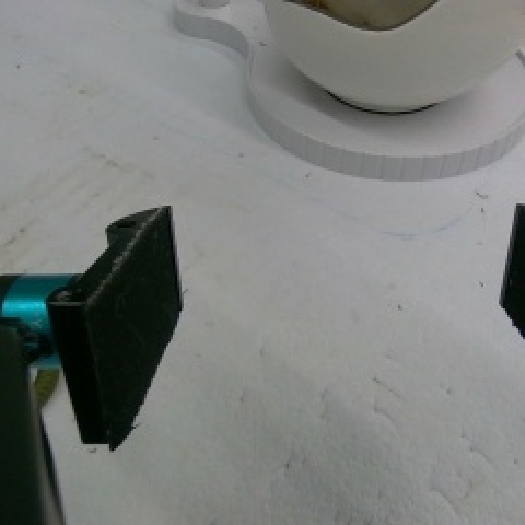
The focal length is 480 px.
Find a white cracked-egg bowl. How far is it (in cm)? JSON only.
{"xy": [394, 53], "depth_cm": 20.0}
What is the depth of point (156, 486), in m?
0.148
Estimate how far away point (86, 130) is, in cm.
26.3
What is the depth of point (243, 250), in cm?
20.8
